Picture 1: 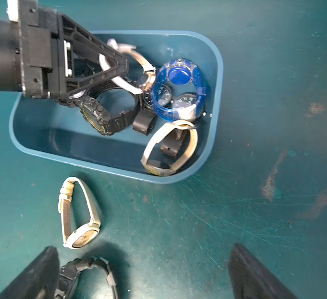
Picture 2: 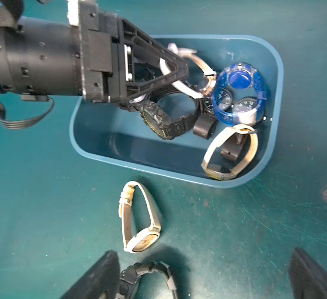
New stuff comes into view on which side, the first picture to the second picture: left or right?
left
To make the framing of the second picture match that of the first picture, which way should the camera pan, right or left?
right
